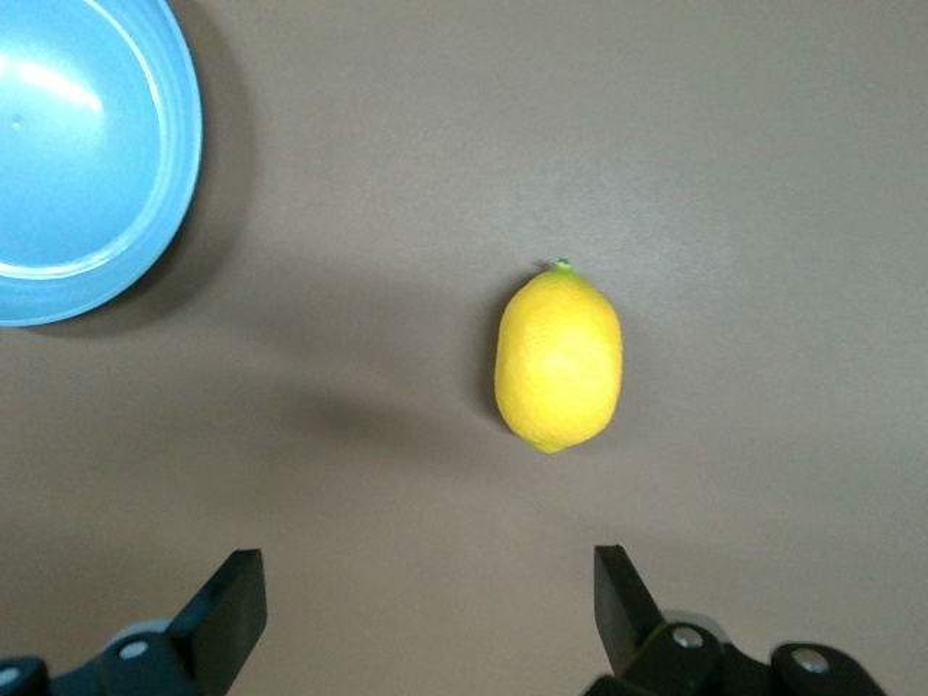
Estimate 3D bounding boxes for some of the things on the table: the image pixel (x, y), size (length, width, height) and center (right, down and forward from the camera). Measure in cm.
1. yellow lemon: [558, 367], [8.5, 5.5, 6.0], [4.3, 0.3, 27.4] cm

